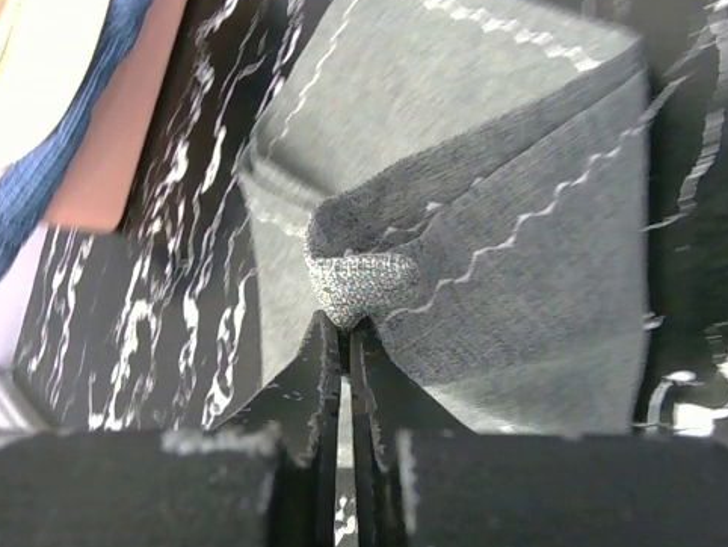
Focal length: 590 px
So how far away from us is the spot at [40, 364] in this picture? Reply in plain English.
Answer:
Looking through the camera, the spot at [40, 364] is about 65.8 centimetres away.
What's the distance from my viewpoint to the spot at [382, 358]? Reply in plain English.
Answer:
The distance between the lens and the spot at [382, 358] is 11.0 centimetres.
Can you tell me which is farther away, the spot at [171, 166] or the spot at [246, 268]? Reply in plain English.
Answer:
Comparing how far the spot at [171, 166] and the spot at [246, 268] are from the camera, the farther is the spot at [171, 166].
